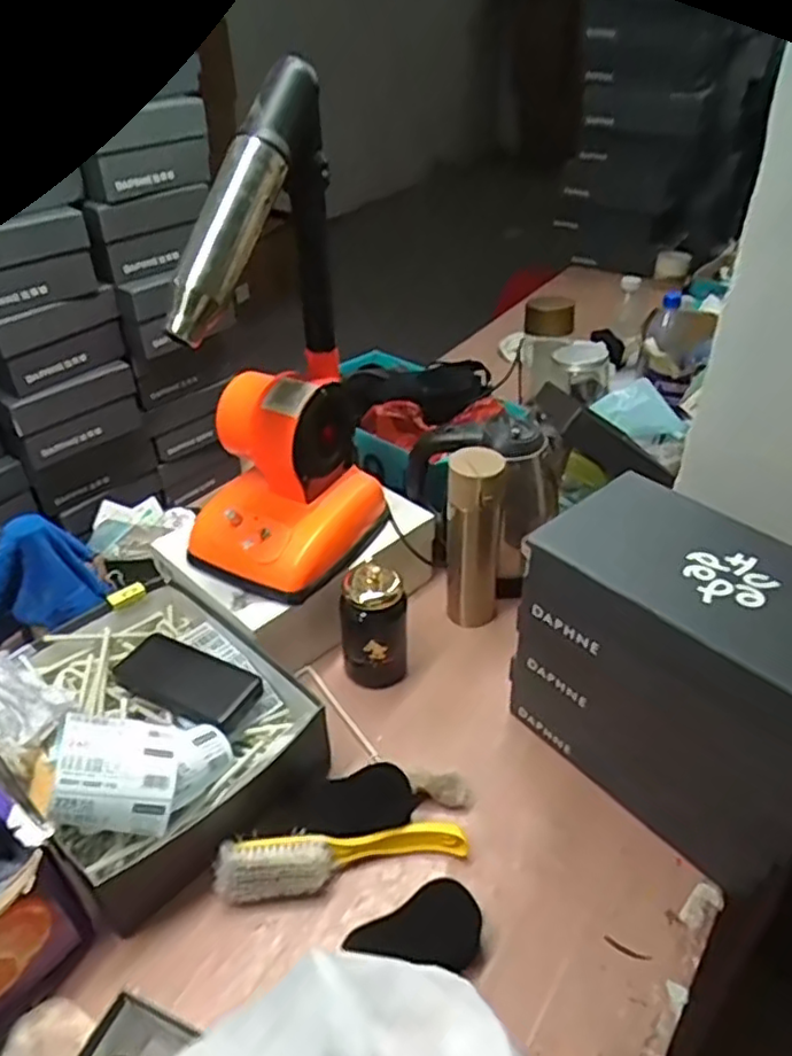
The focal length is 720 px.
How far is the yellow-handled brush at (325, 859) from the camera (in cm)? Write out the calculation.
Edges: (214, 876), (469, 848)
True size across the line of sight ≈ 24.3 cm
Size in pixels = √((469 - 214)² + (876 - 848)²) = 257 px
Distance = focal length × true size / size in pixels = 720 × 24.3 / 257 = 68.1 cm
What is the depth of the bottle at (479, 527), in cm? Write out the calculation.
Edges: (477, 447), (468, 629)
True size across the line of sight ≈ 22.4 cm
Size in pixels = √((477 - 468)² + (629 - 447)²) = 182 px
Distance = focal length × true size / size in pixels = 720 × 22.4 / 182 = 88.6 cm
